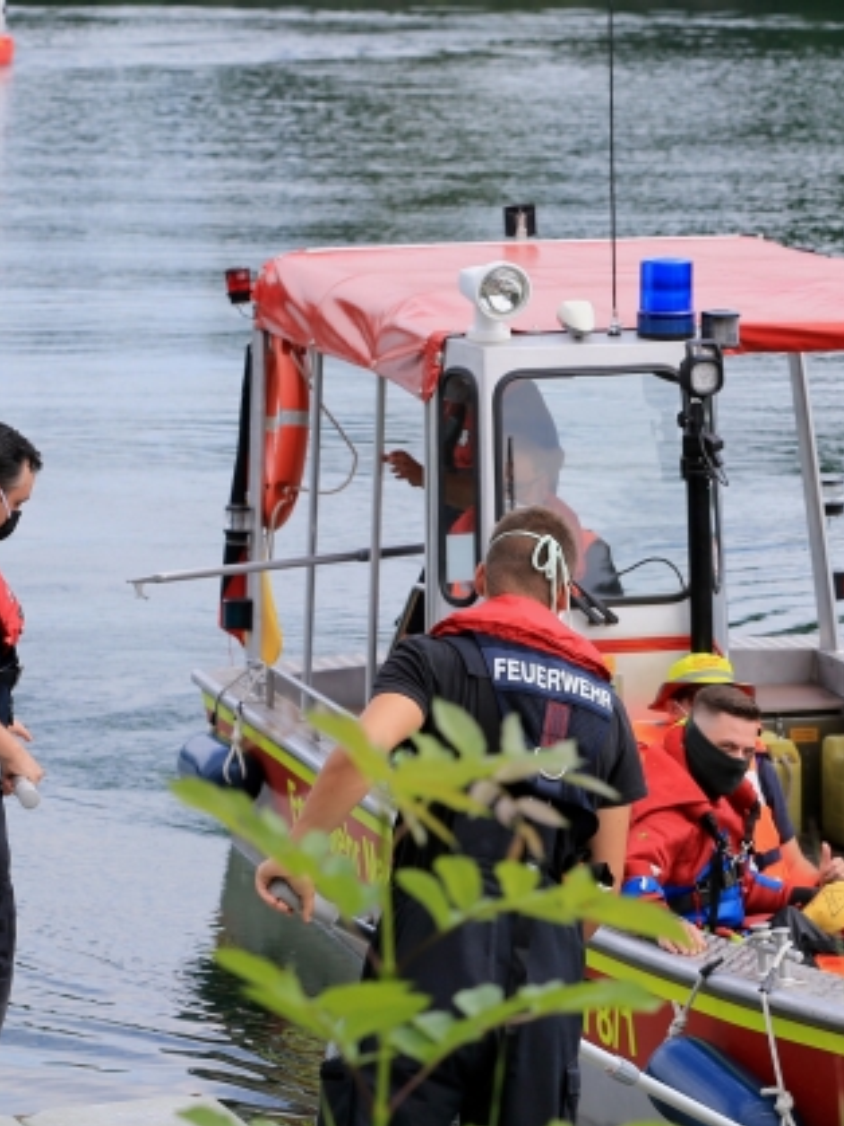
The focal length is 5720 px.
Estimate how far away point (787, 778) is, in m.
17.344
